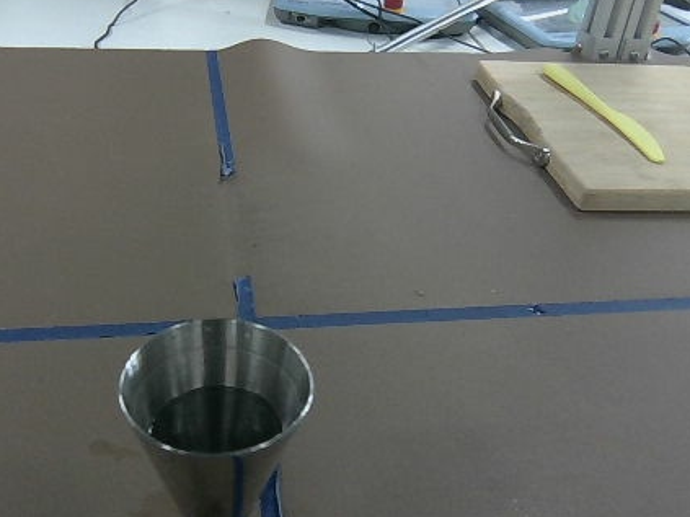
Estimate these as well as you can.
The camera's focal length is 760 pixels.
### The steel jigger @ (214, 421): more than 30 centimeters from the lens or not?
no

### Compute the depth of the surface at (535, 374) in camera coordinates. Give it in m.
around 0.376 meters

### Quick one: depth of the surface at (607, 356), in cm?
around 39.3 centimeters

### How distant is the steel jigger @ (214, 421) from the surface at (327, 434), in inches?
around 5.0 inches

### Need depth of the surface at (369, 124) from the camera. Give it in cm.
around 59.9 centimeters

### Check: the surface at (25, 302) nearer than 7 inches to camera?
no

